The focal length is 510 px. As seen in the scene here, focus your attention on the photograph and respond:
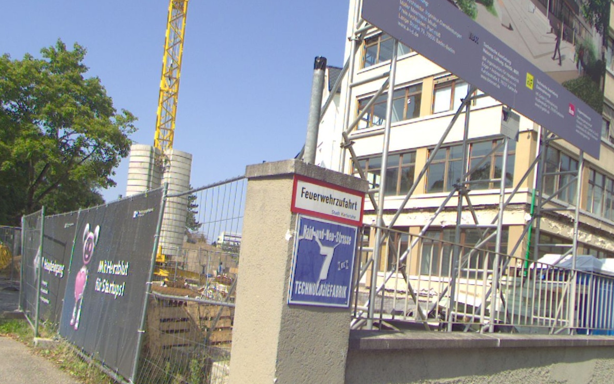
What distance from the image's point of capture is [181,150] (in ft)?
85.0

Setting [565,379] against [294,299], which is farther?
[565,379]

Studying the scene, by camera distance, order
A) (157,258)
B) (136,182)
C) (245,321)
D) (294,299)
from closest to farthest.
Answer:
(294,299) < (157,258) < (245,321) < (136,182)

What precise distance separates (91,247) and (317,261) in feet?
15.4

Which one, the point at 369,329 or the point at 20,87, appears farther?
the point at 20,87

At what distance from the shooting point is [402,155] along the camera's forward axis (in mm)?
29738

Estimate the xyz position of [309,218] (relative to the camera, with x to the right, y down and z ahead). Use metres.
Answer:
(0.01, 0.15, 2.95)

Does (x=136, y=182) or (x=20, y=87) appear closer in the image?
(x=136, y=182)

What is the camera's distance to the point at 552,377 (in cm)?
511

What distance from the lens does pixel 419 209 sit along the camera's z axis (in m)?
27.9

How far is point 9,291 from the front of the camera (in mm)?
15457

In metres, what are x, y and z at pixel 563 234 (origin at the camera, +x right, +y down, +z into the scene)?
(12.81, 2.08, 25.51)

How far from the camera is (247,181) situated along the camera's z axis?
323cm

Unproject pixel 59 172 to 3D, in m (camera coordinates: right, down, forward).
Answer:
(-13.12, -0.93, 27.44)

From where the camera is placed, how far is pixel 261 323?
13995 millimetres

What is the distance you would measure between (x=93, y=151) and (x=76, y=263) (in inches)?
865

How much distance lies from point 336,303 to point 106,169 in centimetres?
2697

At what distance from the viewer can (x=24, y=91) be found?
27.5 meters

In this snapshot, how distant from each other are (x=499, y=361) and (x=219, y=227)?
2758 millimetres

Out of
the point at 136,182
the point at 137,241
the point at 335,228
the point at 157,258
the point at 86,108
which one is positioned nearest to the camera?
the point at 335,228

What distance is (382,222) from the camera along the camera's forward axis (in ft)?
14.4

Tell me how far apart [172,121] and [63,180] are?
7.21 meters

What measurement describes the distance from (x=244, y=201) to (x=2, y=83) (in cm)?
2572
